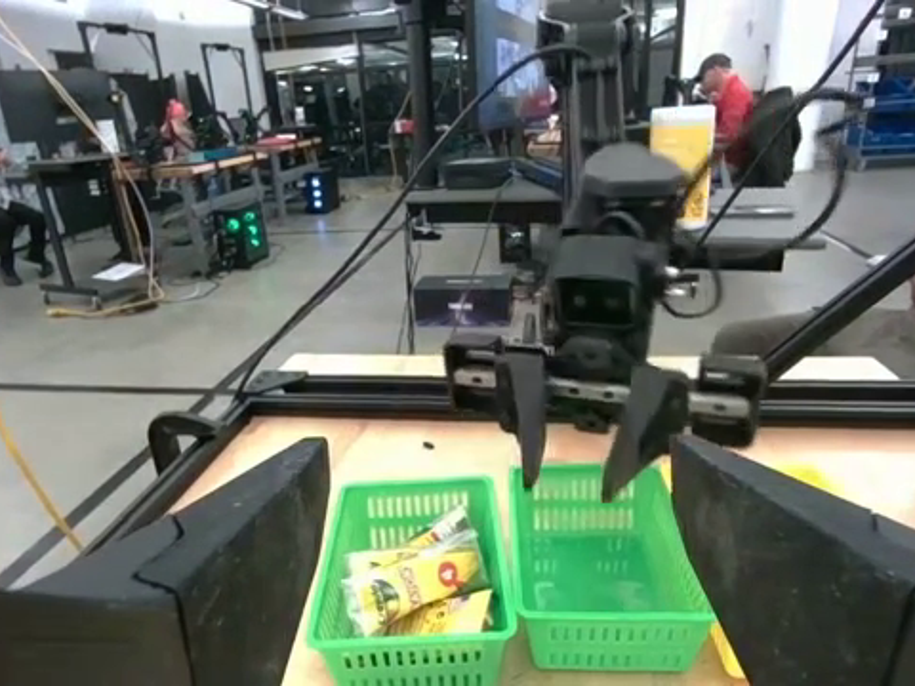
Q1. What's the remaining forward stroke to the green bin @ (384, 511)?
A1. about 29.9 cm

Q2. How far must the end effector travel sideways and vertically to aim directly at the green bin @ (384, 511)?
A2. left by 5.2 cm, then down by 21.8 cm

